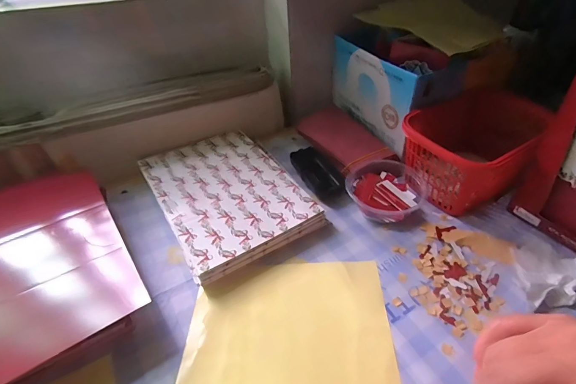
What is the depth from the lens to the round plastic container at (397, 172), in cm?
49.9
